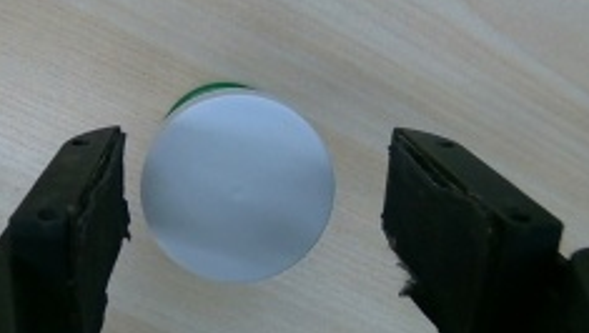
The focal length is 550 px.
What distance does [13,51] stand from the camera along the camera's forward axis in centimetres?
14.8

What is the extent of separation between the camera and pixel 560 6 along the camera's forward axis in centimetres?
17.4

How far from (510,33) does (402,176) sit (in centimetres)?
9.3

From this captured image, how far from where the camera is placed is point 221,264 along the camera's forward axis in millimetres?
112

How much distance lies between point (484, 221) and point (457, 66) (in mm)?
104

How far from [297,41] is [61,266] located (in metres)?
0.111

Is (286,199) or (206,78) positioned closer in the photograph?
(286,199)

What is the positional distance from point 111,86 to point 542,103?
0.131 m

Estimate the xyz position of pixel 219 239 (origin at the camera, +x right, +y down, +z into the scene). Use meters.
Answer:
(-0.016, 0.015, 0.111)

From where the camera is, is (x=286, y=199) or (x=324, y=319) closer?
(x=286, y=199)

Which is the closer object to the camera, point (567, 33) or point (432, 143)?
point (432, 143)

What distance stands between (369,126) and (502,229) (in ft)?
0.320

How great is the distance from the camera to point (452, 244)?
0.282ft

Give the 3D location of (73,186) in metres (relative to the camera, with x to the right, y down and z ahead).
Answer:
(-0.032, 0.003, 0.077)

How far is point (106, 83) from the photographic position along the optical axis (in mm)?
155

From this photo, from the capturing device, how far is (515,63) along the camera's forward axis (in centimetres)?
17.5

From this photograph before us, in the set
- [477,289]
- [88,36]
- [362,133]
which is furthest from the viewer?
[362,133]

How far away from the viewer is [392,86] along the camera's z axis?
17.0cm

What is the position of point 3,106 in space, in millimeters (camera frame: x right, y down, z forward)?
(-86, -18, 150)

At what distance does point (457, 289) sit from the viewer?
0.085 m

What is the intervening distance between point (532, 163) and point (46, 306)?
0.506ft

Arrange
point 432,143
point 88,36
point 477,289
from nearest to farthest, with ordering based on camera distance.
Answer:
point 477,289
point 432,143
point 88,36

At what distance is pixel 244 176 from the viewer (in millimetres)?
110
